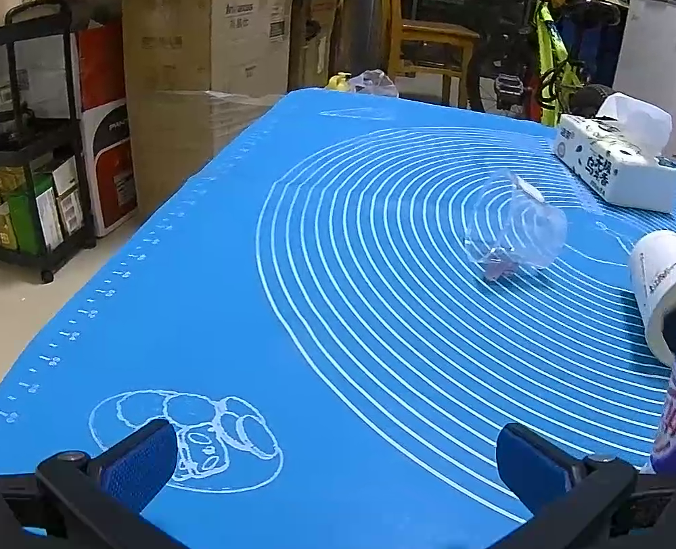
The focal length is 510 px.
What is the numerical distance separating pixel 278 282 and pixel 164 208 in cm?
12.9

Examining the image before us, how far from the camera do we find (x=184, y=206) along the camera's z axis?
365 mm

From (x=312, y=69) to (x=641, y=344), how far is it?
1.578 m

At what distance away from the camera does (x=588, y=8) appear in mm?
926

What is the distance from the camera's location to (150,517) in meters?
0.162

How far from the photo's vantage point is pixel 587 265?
1.117ft

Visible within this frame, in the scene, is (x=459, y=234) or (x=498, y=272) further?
(x=459, y=234)

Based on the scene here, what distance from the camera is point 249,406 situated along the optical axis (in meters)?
0.213

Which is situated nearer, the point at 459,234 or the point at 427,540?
the point at 427,540

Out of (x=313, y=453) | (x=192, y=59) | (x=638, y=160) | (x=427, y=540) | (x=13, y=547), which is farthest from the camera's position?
(x=192, y=59)

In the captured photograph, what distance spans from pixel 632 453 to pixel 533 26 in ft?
5.167

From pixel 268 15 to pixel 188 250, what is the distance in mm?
1007

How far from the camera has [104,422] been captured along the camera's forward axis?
0.642ft

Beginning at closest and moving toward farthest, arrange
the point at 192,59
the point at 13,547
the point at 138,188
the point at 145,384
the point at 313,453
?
the point at 13,547, the point at 313,453, the point at 145,384, the point at 192,59, the point at 138,188

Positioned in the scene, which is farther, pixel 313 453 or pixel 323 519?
pixel 313 453

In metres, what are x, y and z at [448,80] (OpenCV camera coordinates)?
(0.543, -0.966, 2.333)

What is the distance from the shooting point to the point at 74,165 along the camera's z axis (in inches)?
41.31

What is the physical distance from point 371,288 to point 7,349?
2.903 feet

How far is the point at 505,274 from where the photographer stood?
318 millimetres

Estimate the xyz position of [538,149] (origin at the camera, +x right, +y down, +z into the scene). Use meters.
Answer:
(0.236, -0.151, 0.556)

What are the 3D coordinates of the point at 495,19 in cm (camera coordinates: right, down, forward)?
(54.7, -90.1, 155.7)

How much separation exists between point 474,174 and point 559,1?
236.3 cm

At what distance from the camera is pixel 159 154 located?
3.687 feet
